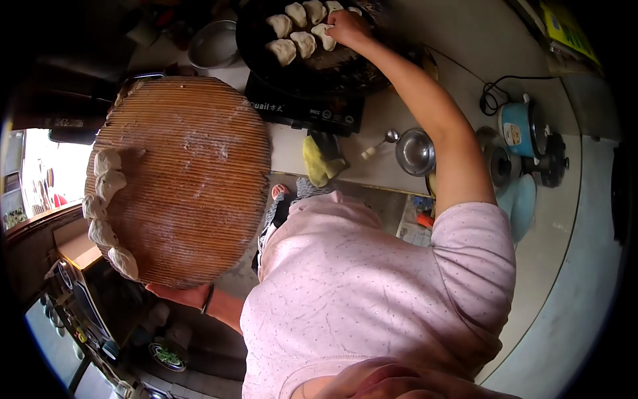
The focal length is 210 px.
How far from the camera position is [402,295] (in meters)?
0.16

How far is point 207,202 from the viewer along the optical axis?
0.30 meters

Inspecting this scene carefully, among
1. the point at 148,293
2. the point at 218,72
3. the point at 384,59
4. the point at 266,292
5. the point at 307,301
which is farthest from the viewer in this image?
the point at 148,293

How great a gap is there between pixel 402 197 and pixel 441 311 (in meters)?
1.46

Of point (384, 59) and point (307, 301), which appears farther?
point (384, 59)

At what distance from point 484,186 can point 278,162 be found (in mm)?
491

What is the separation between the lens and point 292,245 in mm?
320

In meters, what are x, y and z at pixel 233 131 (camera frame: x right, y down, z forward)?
(-0.138, -0.107, 0.312)

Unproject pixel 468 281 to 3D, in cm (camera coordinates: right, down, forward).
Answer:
(13.9, 7.9, 13.5)

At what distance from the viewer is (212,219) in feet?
0.99

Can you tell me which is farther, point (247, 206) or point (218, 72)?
point (218, 72)

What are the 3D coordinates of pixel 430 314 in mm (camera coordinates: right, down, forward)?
(105, 110, 143)

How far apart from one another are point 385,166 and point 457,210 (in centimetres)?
42.9

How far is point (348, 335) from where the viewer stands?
15.9 cm

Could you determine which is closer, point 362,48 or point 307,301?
point 307,301

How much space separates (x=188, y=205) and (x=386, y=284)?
0.999 ft

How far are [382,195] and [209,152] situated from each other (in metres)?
1.30

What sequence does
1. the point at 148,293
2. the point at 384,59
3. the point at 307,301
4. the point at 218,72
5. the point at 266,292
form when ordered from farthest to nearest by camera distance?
the point at 148,293 > the point at 218,72 > the point at 384,59 > the point at 266,292 > the point at 307,301

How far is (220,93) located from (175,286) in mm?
350

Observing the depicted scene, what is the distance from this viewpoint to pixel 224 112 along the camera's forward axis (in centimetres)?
30.6

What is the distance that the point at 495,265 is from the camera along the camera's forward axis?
125 millimetres

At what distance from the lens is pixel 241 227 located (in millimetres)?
316

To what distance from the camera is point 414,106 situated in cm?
27.7
